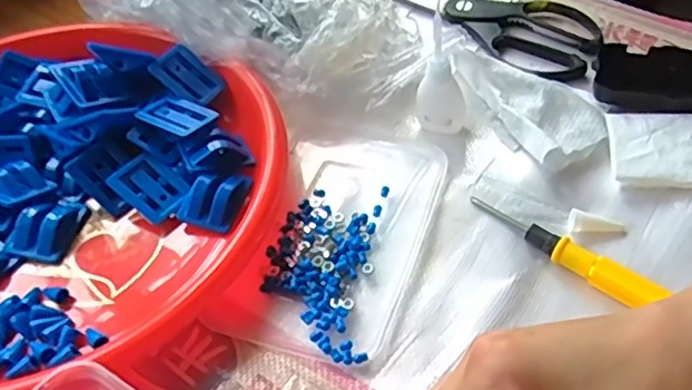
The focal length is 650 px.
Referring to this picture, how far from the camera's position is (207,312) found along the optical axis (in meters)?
0.402

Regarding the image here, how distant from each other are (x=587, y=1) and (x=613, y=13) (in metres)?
0.027

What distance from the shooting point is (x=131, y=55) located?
481mm

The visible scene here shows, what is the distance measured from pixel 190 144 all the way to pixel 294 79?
0.282 feet

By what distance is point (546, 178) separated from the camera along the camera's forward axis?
1.403ft

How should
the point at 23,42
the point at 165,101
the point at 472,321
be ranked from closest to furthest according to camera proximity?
1. the point at 472,321
2. the point at 165,101
3. the point at 23,42

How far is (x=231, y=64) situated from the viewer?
48.8 centimetres

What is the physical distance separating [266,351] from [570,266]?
0.613ft

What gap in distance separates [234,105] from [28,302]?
0.599 ft

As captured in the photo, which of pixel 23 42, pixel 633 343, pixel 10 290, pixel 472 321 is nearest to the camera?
pixel 633 343

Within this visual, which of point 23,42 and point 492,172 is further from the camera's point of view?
point 23,42

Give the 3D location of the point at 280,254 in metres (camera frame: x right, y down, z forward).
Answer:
(-0.038, 0.037, 0.414)

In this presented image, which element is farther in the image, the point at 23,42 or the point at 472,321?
the point at 23,42

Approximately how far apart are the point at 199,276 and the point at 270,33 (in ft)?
0.607

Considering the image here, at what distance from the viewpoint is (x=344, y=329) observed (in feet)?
1.239

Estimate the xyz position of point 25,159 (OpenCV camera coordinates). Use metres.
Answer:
(-0.211, -0.023, 0.472)

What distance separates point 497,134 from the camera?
46.6 centimetres

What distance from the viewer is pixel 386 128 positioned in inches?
18.95

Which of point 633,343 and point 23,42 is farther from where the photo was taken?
point 23,42

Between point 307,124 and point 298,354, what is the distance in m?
0.186

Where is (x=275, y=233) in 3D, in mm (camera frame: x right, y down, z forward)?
(-43, 24, 423)

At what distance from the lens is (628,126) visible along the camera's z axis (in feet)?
1.432

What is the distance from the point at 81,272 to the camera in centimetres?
42.6
